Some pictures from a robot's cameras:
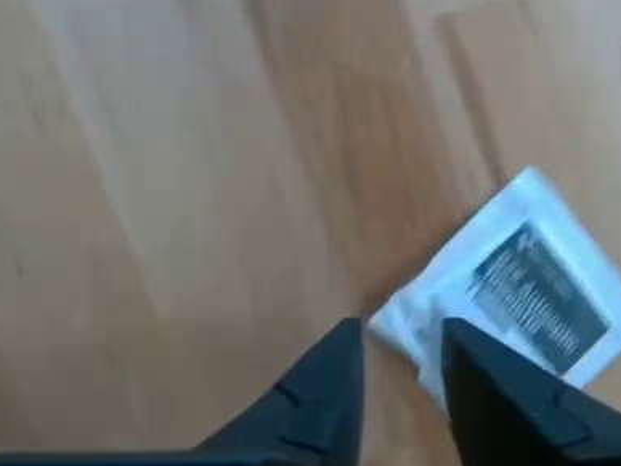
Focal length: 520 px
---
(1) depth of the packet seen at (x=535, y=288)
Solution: roughly 0.131 m
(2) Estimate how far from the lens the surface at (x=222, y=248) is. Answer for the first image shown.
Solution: roughly 0.128 m
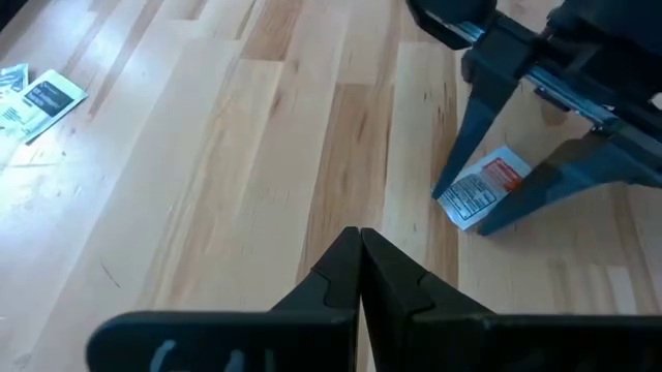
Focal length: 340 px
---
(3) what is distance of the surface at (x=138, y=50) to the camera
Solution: roughly 0.285 m
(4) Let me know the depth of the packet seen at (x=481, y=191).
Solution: roughly 0.203 m
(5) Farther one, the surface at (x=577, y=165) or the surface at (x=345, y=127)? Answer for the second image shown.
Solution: the surface at (x=345, y=127)
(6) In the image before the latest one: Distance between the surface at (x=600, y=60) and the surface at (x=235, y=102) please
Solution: roughly 0.097 m
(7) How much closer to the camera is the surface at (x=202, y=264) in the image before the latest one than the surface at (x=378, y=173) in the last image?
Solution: 0.086 m
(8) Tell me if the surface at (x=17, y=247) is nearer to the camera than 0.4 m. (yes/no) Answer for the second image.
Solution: yes
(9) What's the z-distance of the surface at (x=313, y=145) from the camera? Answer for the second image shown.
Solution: roughly 0.227 m
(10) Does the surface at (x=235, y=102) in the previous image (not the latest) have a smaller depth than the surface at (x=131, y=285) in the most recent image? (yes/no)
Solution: yes
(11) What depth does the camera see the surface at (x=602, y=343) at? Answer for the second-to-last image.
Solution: roughly 0.133 m
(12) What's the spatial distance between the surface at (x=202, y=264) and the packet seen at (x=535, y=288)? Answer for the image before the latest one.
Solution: roughly 0.084 m
